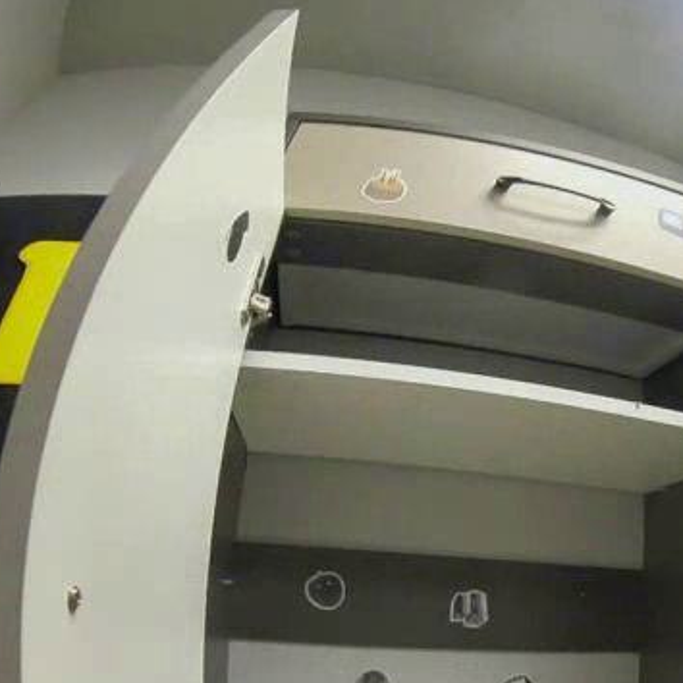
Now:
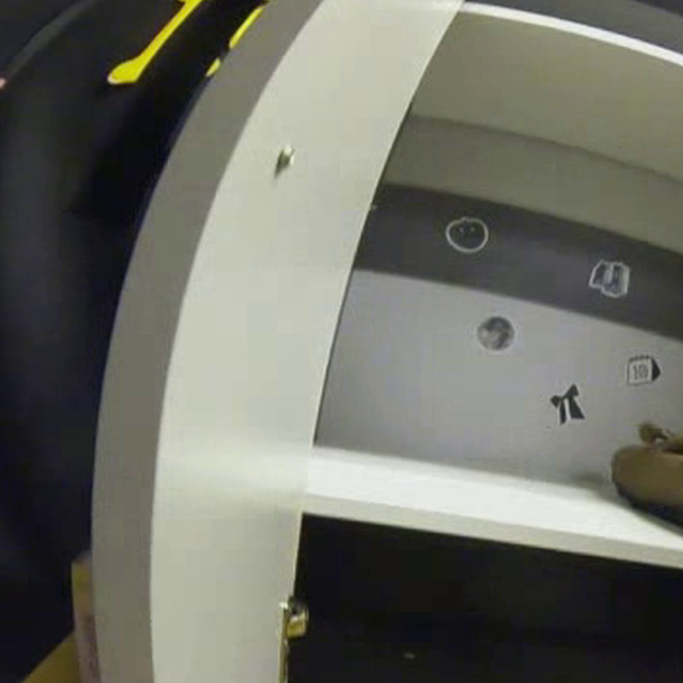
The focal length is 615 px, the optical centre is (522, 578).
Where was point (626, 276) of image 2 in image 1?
[484, 603]
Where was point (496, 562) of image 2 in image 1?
out of view
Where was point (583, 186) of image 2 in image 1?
[423, 513]
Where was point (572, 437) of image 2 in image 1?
out of view
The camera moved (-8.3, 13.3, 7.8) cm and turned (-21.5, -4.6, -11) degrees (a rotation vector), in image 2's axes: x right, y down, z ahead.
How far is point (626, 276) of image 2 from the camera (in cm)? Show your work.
In image 1: (484, 603)
Lens distortion: too large to triangulate
Depth by eye ≈ 58.6 cm
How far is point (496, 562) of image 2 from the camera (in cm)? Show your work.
In image 1: out of view, so can't triangulate
Depth by eye ≈ 68.6 cm
